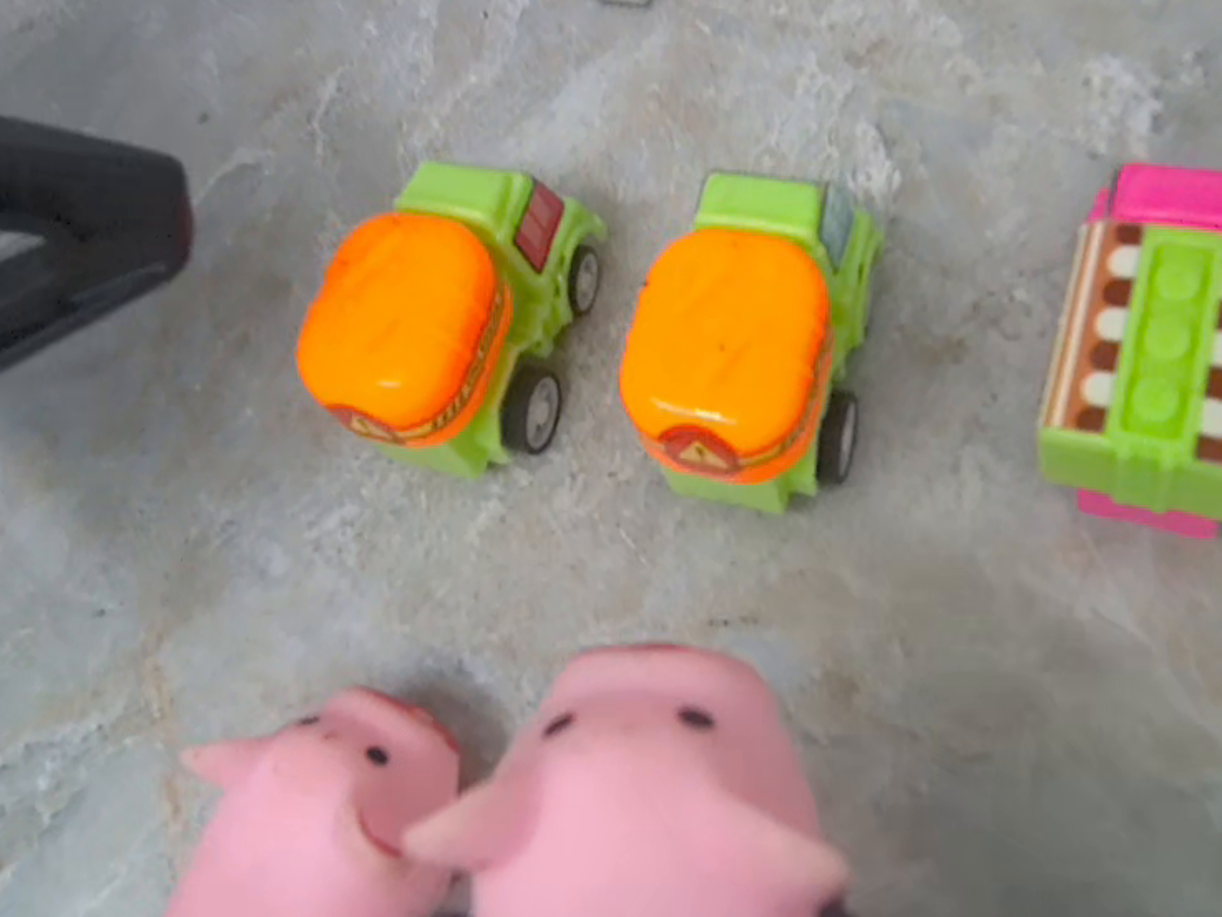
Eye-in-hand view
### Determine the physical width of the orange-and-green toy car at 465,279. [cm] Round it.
Approximately 4 cm.

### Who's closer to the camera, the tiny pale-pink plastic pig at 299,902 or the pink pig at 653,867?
The pink pig.

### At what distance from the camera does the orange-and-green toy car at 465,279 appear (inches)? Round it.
Approximately 6 in.

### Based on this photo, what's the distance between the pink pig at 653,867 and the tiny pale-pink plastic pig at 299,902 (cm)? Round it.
Approximately 7 cm.

